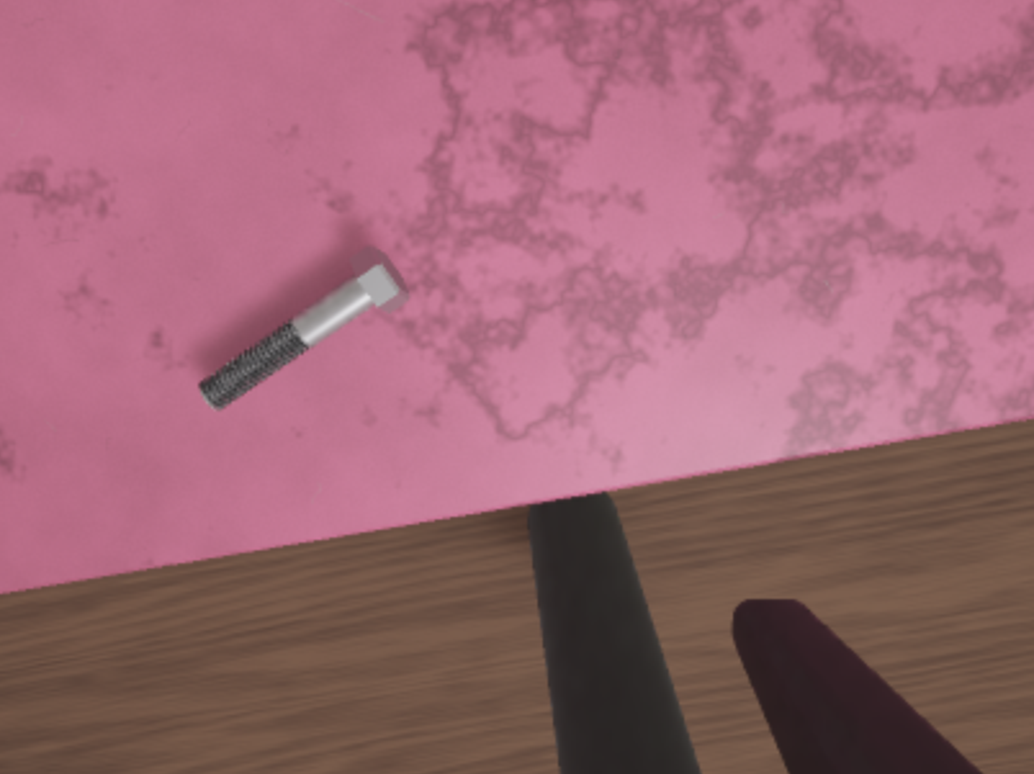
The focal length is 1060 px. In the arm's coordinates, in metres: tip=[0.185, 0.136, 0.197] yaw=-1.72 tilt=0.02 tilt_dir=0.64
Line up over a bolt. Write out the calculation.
Bolt: pixel (309, 327)
Spot straight below the gripper: (420, 245)
Offset right in the image ≈ -0.028 m
Offset up in the image ≈ -0.019 m
Image right, in the arm's axes = (cos(yaw), sin(yaw)) = (cos(-1.72), sin(-1.72)) = (-0.149, -0.989)
Image up, in the arm's axes = (-sin(yaw), cos(yaw)) = (0.989, -0.149)
Move = offset right × image right + offset up × image up = -0.028 × (-0.149, -0.989) + (-0.019) × (0.989, -0.149) = (-0.015, 0.031) m
Target = tip + move = (0.185, 0.136) + (-0.015, 0.031) = (0.170, 0.167) m
Distance to move = √((-0.015)² + 0.031²) = 0.034 m
Lined up to begin with (within 0.02 m)? 0.034 ≥ 0.02, so no
